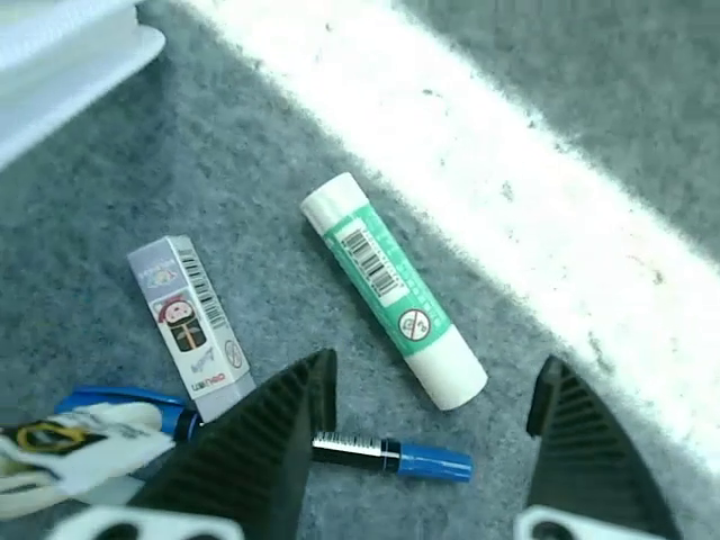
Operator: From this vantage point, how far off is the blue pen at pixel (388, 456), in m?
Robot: 0.17m from the camera.
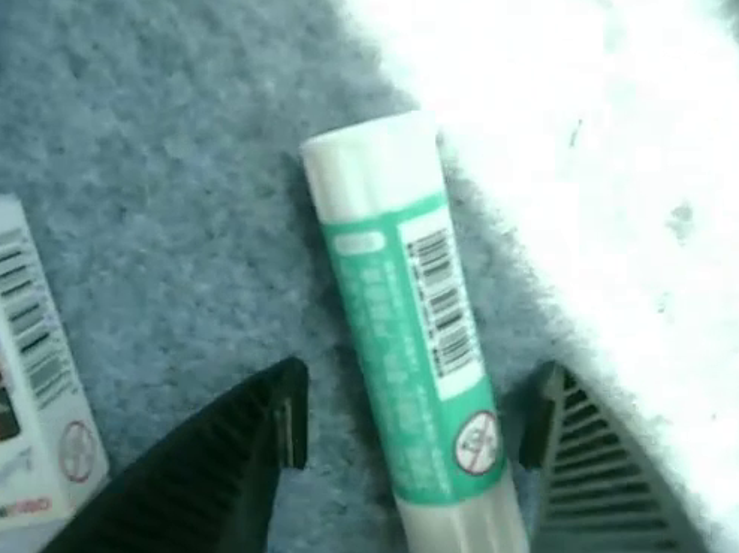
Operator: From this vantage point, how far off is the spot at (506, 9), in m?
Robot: 0.11m from the camera.
